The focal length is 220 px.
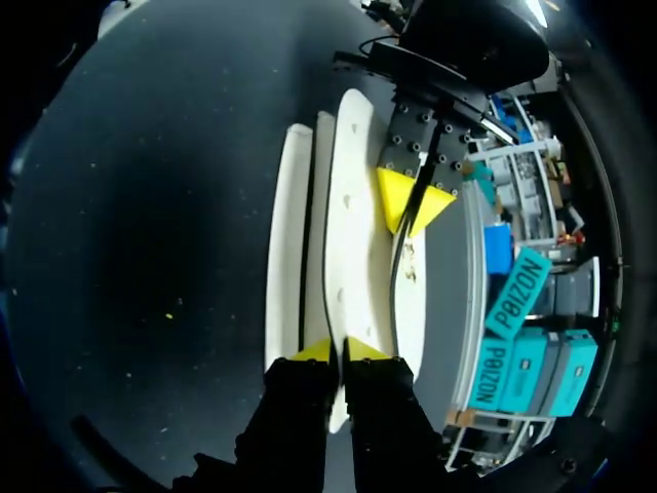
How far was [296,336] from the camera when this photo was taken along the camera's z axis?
12.9cm

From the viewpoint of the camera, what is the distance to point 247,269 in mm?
117

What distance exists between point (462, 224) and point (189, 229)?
50.7 centimetres

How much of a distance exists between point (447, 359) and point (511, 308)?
520 millimetres

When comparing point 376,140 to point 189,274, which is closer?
point 189,274

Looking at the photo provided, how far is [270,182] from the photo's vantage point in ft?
0.42

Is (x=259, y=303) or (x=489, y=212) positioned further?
(x=489, y=212)

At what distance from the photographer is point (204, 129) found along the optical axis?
0.316ft

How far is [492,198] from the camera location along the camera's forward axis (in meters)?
1.72

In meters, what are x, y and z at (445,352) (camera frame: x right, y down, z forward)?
(0.196, 0.181, 0.341)

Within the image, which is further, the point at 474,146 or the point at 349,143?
the point at 474,146

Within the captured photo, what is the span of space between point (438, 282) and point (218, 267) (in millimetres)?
304

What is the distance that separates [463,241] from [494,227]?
0.43 m

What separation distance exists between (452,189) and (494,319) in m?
0.83

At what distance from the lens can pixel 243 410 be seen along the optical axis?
0.337 feet

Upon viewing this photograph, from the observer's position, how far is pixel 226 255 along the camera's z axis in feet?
0.36

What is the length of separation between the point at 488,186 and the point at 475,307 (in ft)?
5.34

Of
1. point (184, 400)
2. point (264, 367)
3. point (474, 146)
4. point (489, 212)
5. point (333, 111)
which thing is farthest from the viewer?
point (474, 146)

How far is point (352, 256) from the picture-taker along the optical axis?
11.0 cm

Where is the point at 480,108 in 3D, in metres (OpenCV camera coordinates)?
(0.090, -0.093, 0.092)

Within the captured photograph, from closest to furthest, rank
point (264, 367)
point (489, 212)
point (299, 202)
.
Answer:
1. point (264, 367)
2. point (299, 202)
3. point (489, 212)

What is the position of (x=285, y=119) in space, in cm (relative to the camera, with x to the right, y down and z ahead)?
(-4.0, -10.2, 13.7)

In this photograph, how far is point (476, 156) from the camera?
2.19 metres
